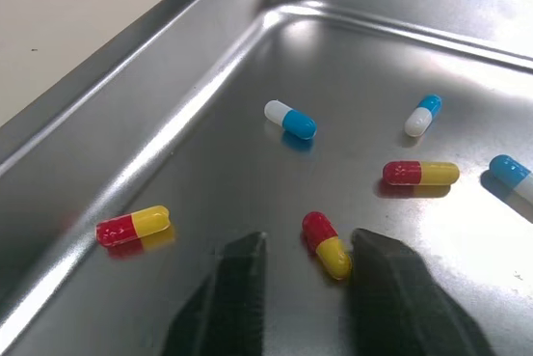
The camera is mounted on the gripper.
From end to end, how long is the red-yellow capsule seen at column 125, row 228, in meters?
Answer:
Around 0.020 m.
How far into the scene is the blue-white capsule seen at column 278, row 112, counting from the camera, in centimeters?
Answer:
Around 13.0 cm.
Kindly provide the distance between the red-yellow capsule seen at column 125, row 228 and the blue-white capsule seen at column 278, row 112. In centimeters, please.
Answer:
Around 6.3 cm.
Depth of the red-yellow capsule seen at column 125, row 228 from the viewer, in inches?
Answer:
Around 4.1 in.
